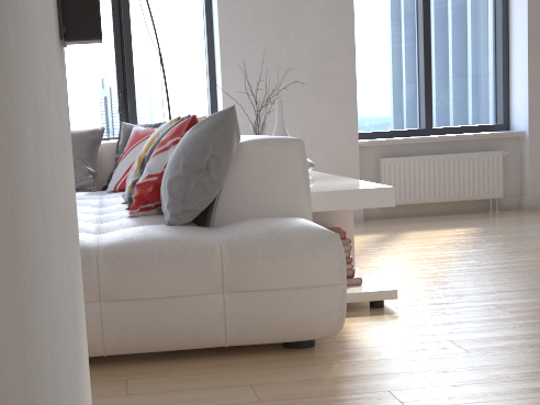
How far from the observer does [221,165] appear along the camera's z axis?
3.55 meters

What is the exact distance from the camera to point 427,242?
6065mm

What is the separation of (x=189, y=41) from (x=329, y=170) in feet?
4.86

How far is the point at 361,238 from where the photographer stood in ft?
21.0

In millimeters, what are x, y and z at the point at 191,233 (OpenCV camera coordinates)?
(-269, 105, 3327)

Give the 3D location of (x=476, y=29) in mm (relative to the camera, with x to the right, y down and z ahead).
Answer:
(1612, -1350, 7937)

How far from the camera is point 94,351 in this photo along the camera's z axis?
3194 mm

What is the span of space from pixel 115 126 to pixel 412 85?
2.36 m

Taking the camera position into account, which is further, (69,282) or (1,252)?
(69,282)

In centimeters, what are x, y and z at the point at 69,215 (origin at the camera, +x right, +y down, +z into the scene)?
(-25, 2, 119)

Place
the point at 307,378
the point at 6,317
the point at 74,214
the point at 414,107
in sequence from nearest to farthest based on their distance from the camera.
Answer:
the point at 6,317, the point at 74,214, the point at 307,378, the point at 414,107

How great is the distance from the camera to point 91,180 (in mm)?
5895

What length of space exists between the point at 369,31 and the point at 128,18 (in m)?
1.88

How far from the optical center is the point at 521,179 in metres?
7.73

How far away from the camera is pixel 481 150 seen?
769 cm

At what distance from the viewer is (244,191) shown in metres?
3.73

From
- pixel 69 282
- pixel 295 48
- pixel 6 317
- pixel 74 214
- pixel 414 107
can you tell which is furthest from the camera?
pixel 414 107

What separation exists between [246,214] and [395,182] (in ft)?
12.8

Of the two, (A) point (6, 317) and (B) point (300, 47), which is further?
(B) point (300, 47)

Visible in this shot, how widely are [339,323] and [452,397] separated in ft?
2.17

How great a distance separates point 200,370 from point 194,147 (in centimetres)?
85

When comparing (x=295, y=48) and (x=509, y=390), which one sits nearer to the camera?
(x=509, y=390)

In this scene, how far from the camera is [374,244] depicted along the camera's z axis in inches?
240
